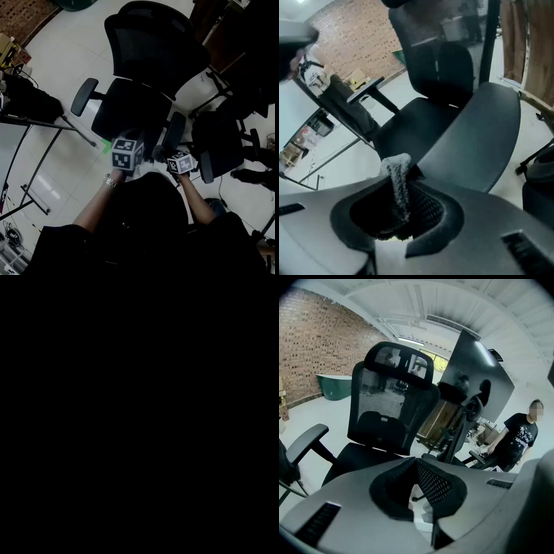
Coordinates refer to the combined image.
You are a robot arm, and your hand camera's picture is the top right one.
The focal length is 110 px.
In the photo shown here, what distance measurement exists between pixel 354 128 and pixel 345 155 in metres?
0.690

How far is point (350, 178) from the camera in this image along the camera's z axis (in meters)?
1.265

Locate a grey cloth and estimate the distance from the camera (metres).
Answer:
(399, 180), 0.103 metres

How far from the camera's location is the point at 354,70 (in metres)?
2.058

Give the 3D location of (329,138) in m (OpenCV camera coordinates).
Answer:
(-2.082, 0.073, 2.047)

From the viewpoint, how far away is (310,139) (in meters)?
1.986

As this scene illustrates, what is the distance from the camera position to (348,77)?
1.856 meters

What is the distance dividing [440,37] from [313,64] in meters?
1.167

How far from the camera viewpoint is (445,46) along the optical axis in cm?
31.3

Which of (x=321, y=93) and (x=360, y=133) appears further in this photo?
(x=360, y=133)

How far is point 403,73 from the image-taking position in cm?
264.6

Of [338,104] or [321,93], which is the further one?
[338,104]

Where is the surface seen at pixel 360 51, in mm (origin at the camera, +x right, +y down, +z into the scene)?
(-1321, -2114, 1843)

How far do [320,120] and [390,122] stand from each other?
2.532 meters

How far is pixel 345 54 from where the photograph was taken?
5.653 feet

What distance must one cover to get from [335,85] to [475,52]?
119.6 centimetres

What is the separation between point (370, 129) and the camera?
1.275 meters

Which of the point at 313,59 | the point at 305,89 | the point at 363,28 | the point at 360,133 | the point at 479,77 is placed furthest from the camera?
the point at 363,28
